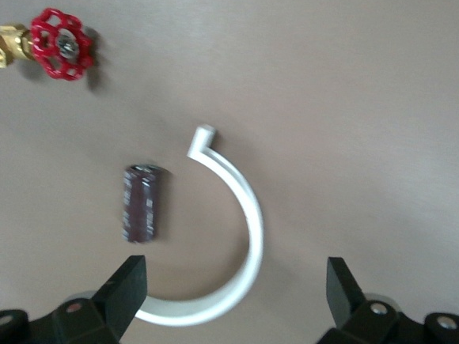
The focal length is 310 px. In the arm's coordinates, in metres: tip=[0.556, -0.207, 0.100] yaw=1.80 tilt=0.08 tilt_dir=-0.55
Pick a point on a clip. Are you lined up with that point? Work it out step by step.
Clip: at (255, 226)
Spot straight below the gripper: (248, 220)
Error right in the image ≈ 0.006 m
Error up in the image ≈ -0.005 m
Image right, in the arm's axes = (cos(yaw), sin(yaw)) = (cos(1.80), sin(1.80)) = (-0.227, 0.974)
Image up, in the arm's axes = (-sin(yaw), cos(yaw)) = (-0.974, -0.227)
Move = error right × image right + error up × image up = 0.006 × (-0.227, 0.974) + (-0.005) × (-0.974, -0.227) = (0.004, 0.007) m
Target = tip + move = (0.556, -0.207) + (0.004, 0.007) = (0.560, -0.200) m
Distance to move = √(0.004² + 0.007²) = 0.008 m
Lined up (within 0.02 m)? 0.008 < 0.02, so yes
